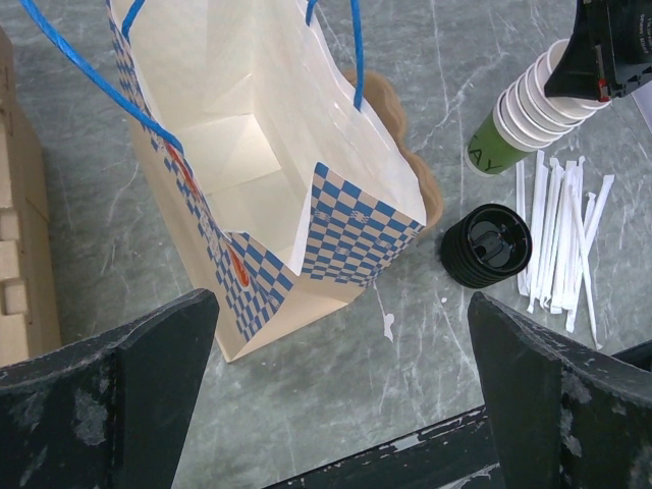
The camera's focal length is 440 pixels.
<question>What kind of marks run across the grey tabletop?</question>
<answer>Pale, marble-like veins</answer>
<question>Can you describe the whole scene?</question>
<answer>An open paper bag with blue handles stands on a grey surface, with brown moulded items partly visible at the left and behind it. To the right are a stack of paper cups held by a dark gripper, a stack of black lids and some wrapped straws. Dark, scuffed gripper parts also show along the bottom edge.</answer>
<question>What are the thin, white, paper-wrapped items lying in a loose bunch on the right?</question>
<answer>Wrapped drinking straws</answer>
<question>Checking: how far is pixel [291, 164] from my camera right now in centimetres?</question>
<answer>Approximately 50.2 cm.</answer>
<question>Say how far pixel [291, 164] is from the bag near [245, 133]. I need it in centimetres.</question>
<answer>Approximately 9.9 cm.</answer>
<question>Please tell me the depth of pixel [133, 227] as seen from the camera. I need it in centimetres.</question>
<answer>Approximately 49.8 cm.</answer>
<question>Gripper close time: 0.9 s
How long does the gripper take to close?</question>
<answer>The gripper takes 0.9 s to close.</answer>
<question>Determine whether the bag near [245, 133] is located at a distance greater than 80 cm from the camera. Reply YES or NO.</question>
<answer>NO.</answer>
